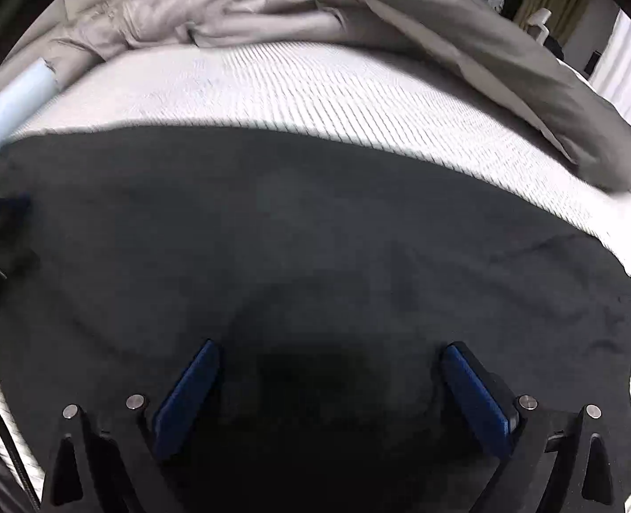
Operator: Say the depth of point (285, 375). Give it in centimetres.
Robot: 10.1 cm
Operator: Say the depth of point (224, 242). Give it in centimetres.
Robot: 13.3 cm
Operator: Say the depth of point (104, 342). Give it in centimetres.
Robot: 10.0 cm
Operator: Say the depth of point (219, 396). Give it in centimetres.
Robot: 9.4 cm
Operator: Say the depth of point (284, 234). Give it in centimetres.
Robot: 13.8 cm
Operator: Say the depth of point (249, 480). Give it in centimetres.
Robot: 7.6 cm
